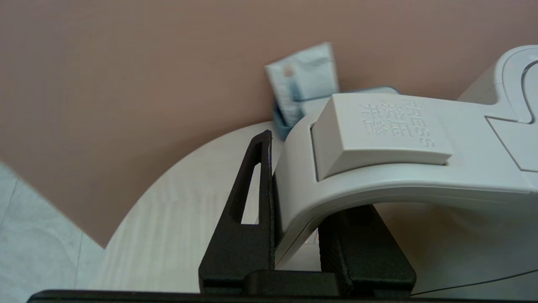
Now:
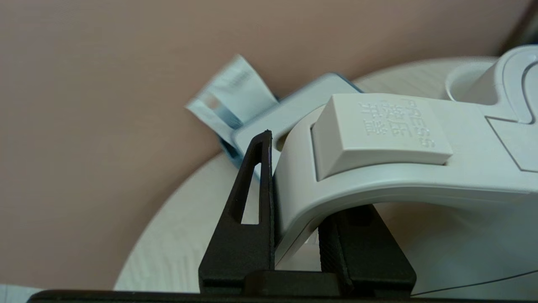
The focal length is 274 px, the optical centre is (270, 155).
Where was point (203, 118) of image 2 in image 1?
[275, 81]
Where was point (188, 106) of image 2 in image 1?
[268, 66]
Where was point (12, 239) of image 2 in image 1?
[53, 125]
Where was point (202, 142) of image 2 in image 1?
[256, 105]
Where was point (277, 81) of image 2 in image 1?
[340, 78]
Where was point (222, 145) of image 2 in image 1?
[276, 113]
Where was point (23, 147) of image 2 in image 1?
[125, 40]
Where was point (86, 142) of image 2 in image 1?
[173, 60]
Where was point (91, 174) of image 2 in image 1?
[157, 92]
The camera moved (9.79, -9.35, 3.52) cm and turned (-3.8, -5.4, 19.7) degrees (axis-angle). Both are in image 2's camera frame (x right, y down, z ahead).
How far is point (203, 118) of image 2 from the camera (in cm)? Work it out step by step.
Match in image 1: (275, 81)
Lens distortion: small
Without the rotation = (275, 81) rotated by (3.8, 5.4, -19.7) degrees = (272, 60)
Parallax in x = 272 - 203 = 69 px
Pixels from centre = 272 - 270 = 2 px
Depth = (focal length × move right - pixels from centre × move ahead) / parallax = (274 × 9.79 - 2 × 3.52) / 69 = (2682.46 - 7.04) / 69 = 2675.42 / 69 = 38.8 cm
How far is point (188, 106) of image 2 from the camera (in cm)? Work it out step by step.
Match in image 1: (268, 66)
Lens distortion: small
Without the rotation = (268, 66) rotated by (3.8, 5.4, -19.7) degrees = (260, 48)
Parallax in x = 260 - 188 = 72 px
Pixels from centre = 260 - 270 = -10 px
Depth = (focal length × move right - pixels from centre × move ahead) / parallax = (274 × 9.79 - (-10) × 3.52) / 72 = (2682.46 - (-35.2)) / 72 = 2717.66 / 72 = 37.7 cm
